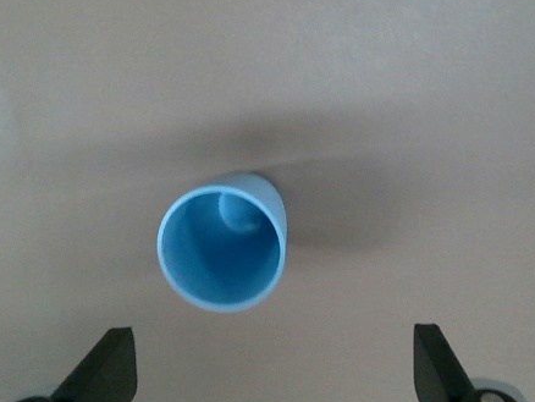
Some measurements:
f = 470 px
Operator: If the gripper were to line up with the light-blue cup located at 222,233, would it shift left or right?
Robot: left
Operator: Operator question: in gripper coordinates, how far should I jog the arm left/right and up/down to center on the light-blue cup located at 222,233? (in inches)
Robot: left by 2.2, down by 1.0
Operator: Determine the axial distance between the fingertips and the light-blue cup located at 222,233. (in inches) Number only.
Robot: 8.7
